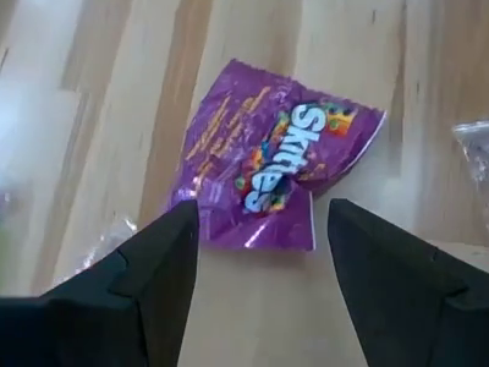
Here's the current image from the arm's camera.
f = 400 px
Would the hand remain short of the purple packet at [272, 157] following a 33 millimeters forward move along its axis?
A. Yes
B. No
A
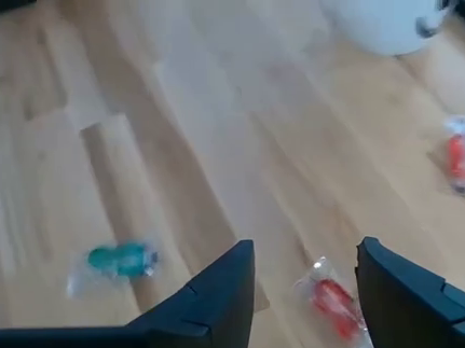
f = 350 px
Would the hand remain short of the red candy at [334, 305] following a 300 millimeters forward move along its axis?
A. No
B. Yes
A
